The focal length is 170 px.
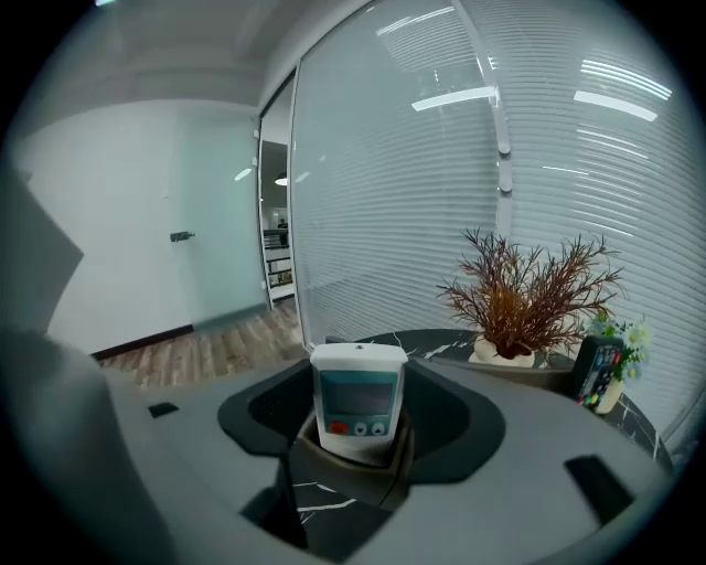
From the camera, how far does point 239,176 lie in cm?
135.7

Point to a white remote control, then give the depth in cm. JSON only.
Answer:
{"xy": [355, 398], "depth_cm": 9.1}

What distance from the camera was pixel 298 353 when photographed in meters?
1.267

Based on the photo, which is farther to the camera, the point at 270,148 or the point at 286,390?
the point at 270,148

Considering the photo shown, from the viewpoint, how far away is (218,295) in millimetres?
1470

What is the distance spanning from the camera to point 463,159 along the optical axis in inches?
13.54

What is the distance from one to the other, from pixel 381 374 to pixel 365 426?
4.2cm

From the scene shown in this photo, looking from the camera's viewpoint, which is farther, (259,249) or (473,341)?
(259,249)

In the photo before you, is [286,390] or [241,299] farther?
[241,299]

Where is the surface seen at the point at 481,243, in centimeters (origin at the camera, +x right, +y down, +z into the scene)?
(32.7, -9.7, 37.2)

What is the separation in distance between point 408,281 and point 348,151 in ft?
1.930

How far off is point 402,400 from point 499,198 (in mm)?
472

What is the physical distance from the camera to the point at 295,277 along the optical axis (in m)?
1.144

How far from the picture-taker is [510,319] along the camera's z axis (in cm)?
18.1

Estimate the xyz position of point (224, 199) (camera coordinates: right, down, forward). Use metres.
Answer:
(-1.319, -0.814, 1.313)

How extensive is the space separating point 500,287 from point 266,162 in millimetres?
2616

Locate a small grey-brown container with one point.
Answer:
(351, 469)

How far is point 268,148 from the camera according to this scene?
1628mm

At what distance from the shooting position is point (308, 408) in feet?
0.263
